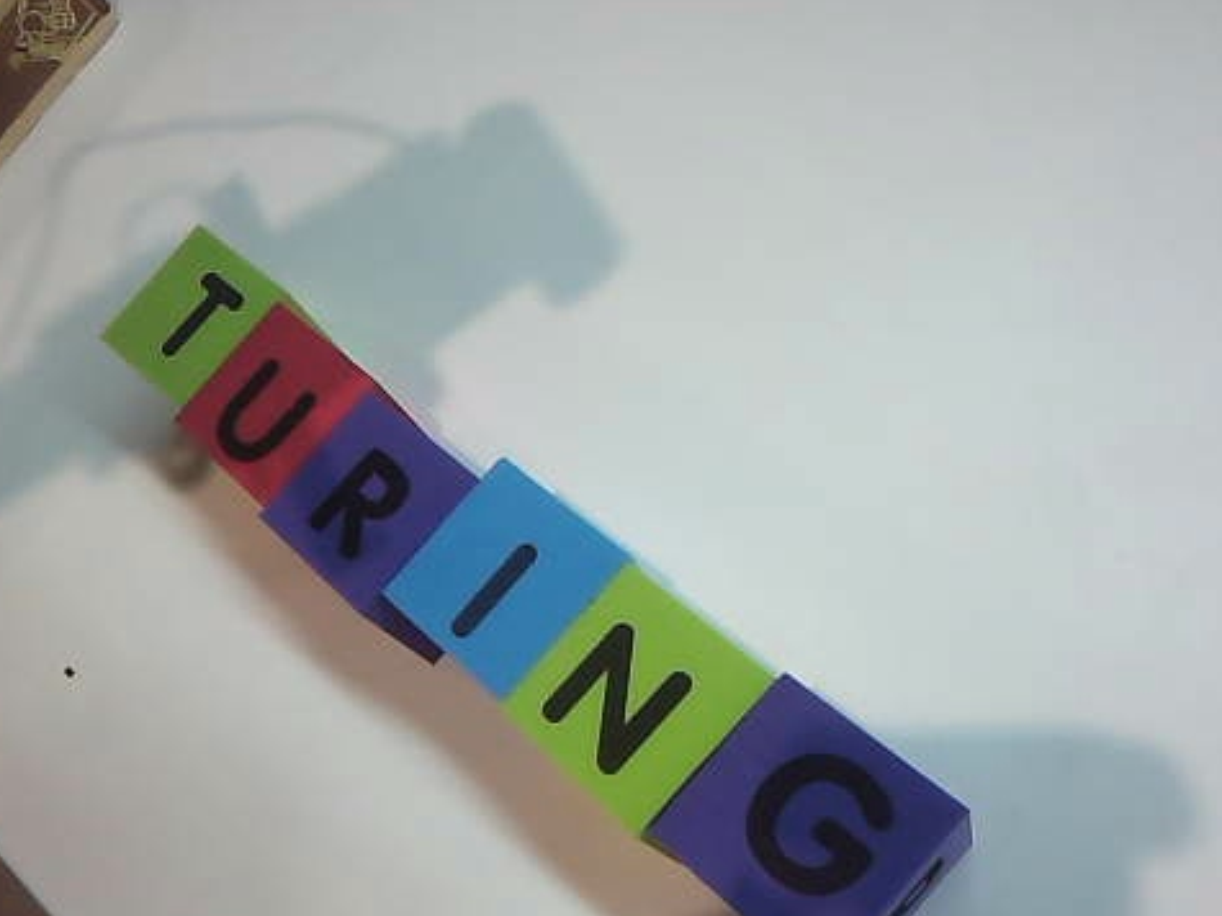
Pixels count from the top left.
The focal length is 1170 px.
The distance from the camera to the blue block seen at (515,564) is 31 centimeters.
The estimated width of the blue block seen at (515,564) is 5 centimeters.
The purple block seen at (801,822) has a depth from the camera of 26 centimeters.
